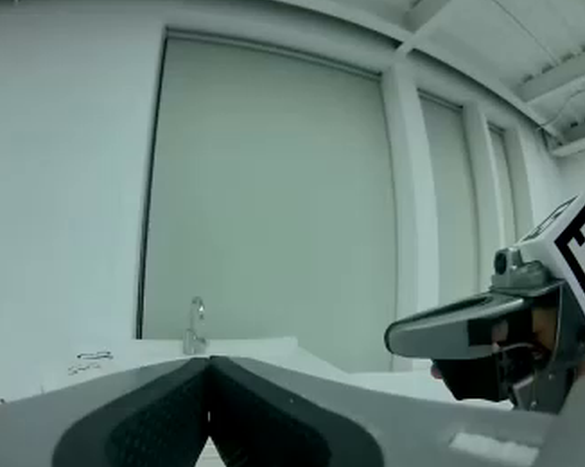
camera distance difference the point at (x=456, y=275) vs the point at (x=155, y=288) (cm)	94.5
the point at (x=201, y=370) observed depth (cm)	9.5
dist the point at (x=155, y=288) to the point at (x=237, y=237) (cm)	48.9
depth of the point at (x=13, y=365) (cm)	71.3
